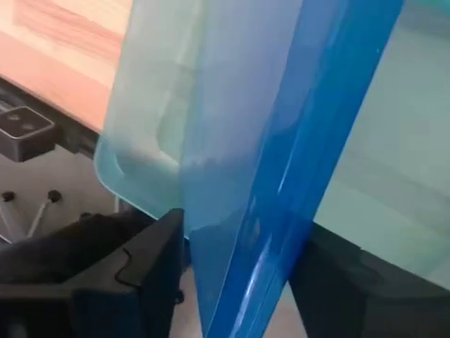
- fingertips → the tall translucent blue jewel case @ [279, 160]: 4.4 cm
